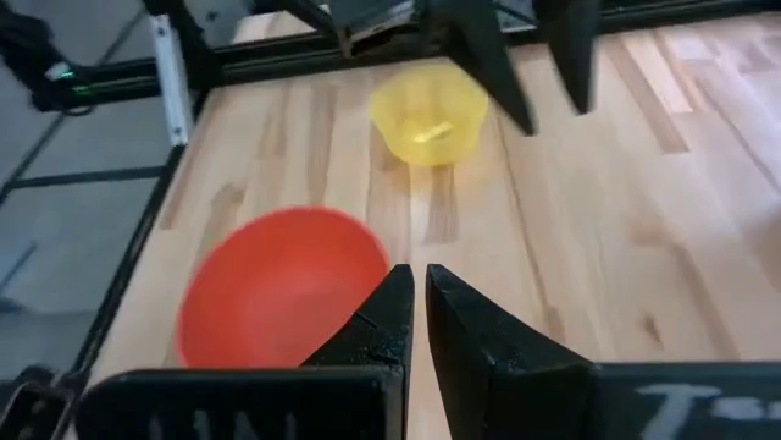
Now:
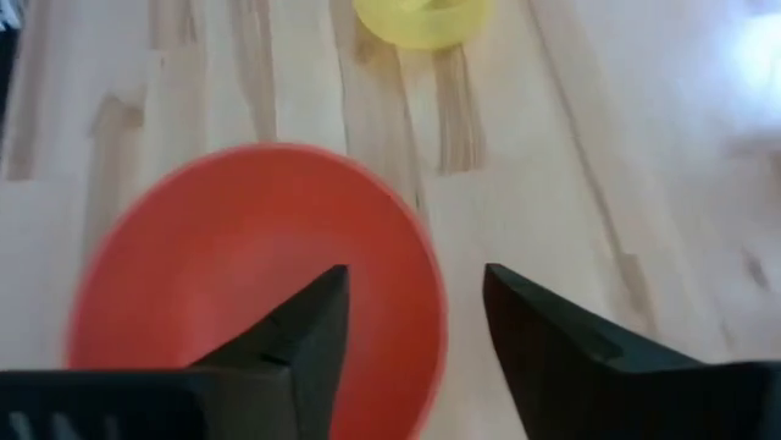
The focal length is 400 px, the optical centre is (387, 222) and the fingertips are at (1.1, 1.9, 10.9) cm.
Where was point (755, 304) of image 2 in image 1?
[649, 351]
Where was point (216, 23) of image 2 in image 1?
[298, 146]
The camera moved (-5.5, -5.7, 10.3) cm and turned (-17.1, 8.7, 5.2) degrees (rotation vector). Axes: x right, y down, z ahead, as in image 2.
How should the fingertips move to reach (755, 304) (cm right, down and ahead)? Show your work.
Match in image 1: (649, 351)
Lens distortion: small
Corrected for the turn = (649, 351) rotated by (17.1, -8.7, -5.2) degrees = (565, 204)
Shift in x = 565 − 755 = -190 px
Pixels from centre = 565 − 387 = 178 px
Depth = (focal length × move right − pixels from centre × move ahead) / shift = (400 × (-5.5) − 178 × 10.3) / (-190) = (-2200 − 1833.4) / (-190) = -4033.4 / (-190) = 21.2 cm
Right of the camera ≈ 19.8 cm
Down from the camera ≈ 4.4 cm
From the fingertips = (right, down, depth) − fingertips = (19.8, 4.4, 21.2) − (1.1, 1.9, 10.9) = (18.7, 2.5, 10.3) cm
Would closing now pinch that exact spot? no
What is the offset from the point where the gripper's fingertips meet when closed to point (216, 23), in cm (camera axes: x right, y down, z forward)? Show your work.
Match in image 1: (298, 146)
Lens distortion: small, but the shift is too small to rely on once the turn is undone
Depth ≈ 28.2 cm
Right of the camera ≈ -12.2 cm
Down from the camera ≈ -14.2 cm
From the fingertips = (right, down, depth) − fingertips = (-12.2, -14.2, 28.2) − (1.1, 1.9, 10.9) = (-13.3, -16.1, 17.3) cm
Would closing now pinch that exact spot? no
